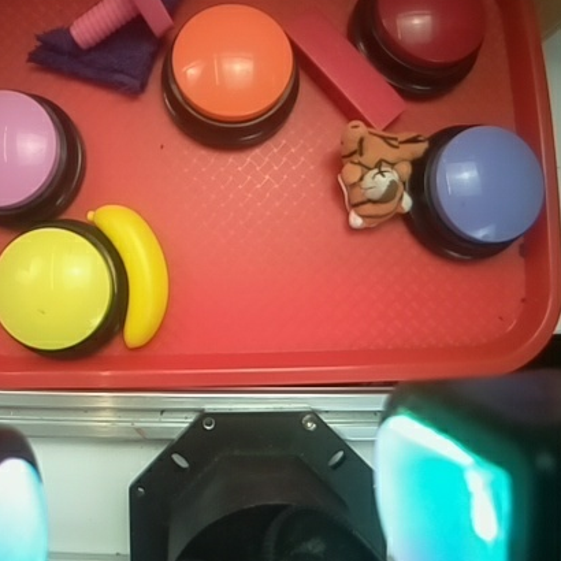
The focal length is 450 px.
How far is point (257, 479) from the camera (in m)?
0.222
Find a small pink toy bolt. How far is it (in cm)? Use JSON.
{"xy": [118, 7], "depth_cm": 26.0}
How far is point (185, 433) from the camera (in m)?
0.267
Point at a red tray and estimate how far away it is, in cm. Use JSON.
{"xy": [253, 327], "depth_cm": 28.9}
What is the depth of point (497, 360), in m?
0.280
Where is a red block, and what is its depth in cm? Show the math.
Pixel: (346, 71)
Endpoints: (295, 19), (391, 122)
Span in the image = sqrt((391 - 295)^2 + (122 - 19)^2) = 141 px
Real span: about 9.1 cm
Distance from the camera = focal length * real span / span in the image = 450 * 9.1 / 141 = 29.0 cm
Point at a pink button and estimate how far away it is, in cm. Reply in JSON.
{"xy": [6, 151], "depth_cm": 26.1}
